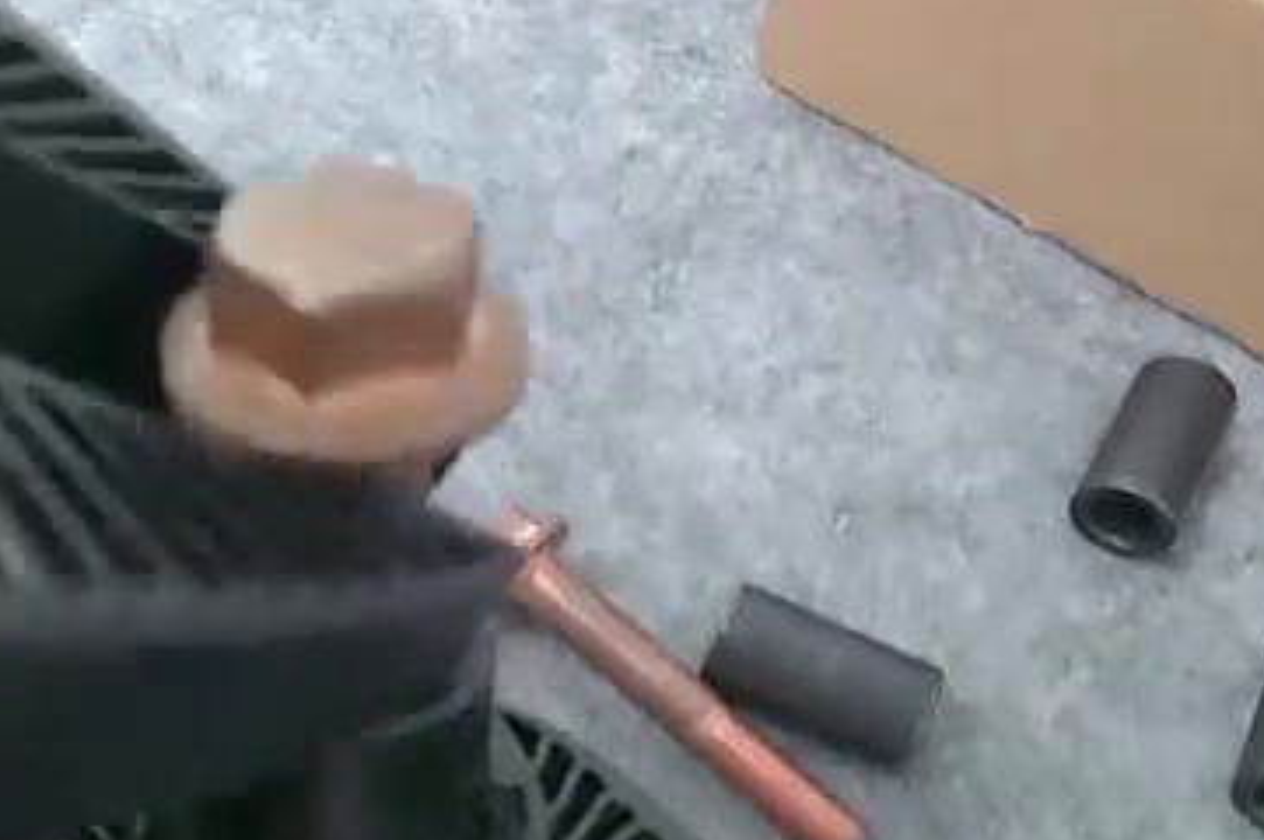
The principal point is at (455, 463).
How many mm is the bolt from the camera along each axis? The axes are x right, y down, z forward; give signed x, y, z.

[-5, -7, 74]

